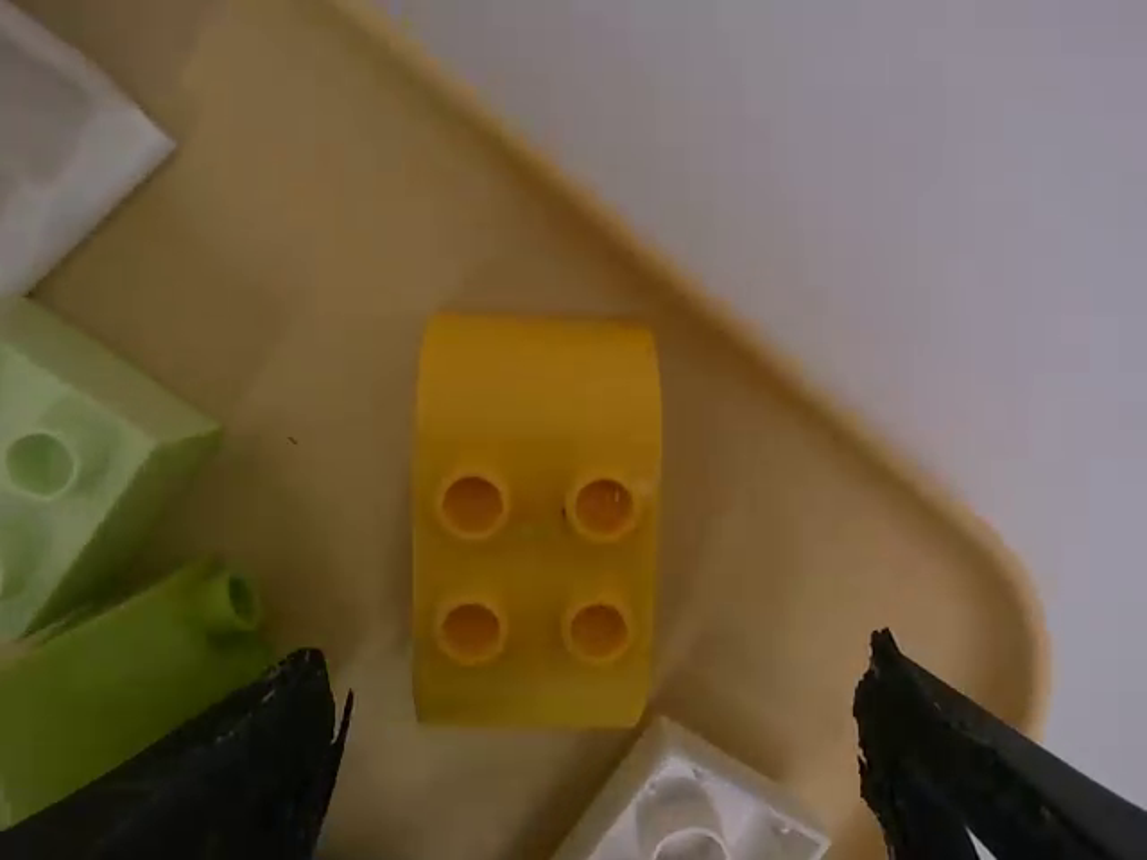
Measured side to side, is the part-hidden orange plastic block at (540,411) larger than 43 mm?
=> no
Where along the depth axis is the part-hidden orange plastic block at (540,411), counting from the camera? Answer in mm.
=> around 89 mm
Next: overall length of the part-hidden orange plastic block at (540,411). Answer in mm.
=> around 55 mm
